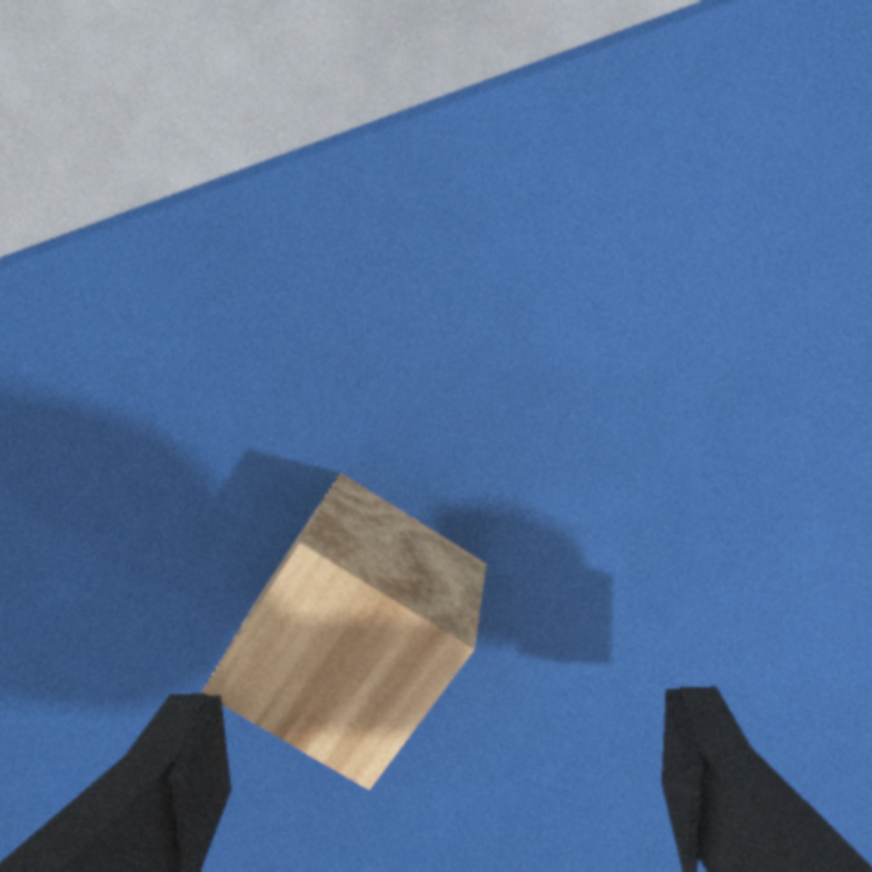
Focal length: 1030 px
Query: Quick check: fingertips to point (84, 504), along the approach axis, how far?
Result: 42 mm
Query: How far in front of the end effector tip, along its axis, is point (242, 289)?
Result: 41 mm
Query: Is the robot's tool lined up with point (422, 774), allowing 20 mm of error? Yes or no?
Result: No
